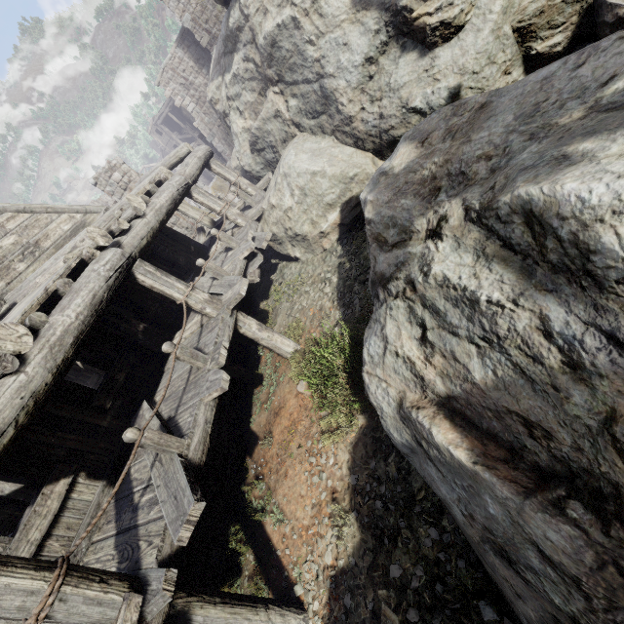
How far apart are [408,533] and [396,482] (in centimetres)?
59

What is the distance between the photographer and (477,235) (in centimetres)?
206

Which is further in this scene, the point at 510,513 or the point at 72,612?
the point at 72,612

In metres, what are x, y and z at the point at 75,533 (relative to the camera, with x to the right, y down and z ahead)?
(-3.69, 3.46, 4.87)

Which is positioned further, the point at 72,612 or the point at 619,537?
the point at 72,612

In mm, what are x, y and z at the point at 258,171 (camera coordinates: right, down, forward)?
(-2000, -5302, 11742)

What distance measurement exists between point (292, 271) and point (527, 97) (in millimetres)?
8070

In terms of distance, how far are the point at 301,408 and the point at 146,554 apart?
348 centimetres

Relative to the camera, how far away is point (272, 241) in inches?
390

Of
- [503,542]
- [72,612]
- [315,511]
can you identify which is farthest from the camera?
[315,511]

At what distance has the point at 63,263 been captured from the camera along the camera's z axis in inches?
207

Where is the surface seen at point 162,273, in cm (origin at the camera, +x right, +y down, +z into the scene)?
(-288, -74, 601)

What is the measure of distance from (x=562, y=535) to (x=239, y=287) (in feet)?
18.8

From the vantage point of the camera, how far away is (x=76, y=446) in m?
5.48

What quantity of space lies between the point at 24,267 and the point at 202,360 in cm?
491

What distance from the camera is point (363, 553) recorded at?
418cm

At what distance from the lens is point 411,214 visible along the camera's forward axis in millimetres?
2812

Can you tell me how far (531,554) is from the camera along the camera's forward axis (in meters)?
1.88

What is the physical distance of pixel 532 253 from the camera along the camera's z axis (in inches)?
67.1

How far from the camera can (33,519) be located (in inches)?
182

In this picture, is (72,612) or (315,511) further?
(315,511)

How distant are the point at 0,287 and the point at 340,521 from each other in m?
7.80

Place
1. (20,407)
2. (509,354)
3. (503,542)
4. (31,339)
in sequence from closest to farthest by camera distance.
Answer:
(509,354) → (503,542) → (20,407) → (31,339)
